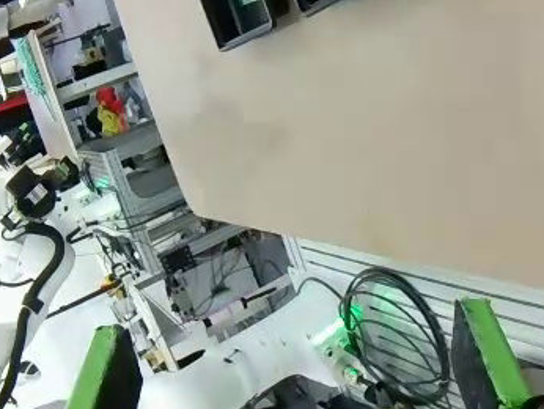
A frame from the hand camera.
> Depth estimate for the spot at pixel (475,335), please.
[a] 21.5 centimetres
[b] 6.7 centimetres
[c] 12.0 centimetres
c
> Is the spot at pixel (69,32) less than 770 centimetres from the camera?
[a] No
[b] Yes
b
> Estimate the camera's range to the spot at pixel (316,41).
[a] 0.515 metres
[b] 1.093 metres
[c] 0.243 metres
a
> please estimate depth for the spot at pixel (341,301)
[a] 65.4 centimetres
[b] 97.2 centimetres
b
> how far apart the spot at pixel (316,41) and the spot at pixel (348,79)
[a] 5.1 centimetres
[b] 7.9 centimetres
a
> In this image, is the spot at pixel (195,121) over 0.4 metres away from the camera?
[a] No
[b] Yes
b
